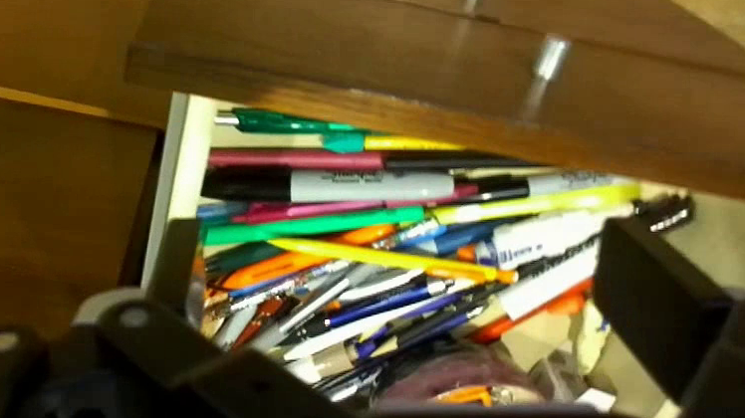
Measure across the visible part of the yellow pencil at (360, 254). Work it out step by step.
True size ≈ 14.1 cm
Edge pixels: (270, 240), (512, 278)
Size in the image = √((512 − 270)² + (278 − 240)²) = 245 px
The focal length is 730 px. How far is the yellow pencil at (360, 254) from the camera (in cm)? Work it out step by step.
Depth = focal length × true size / size in the image = 730 × 14.1 / 245 = 42.0 cm
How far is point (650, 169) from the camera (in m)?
0.281
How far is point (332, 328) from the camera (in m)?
0.450
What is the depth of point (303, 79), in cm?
26.0
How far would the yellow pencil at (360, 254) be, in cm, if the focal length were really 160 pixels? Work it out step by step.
Depth = focal length × true size / size in the image = 160 × 14.1 / 245 = 9.2 cm
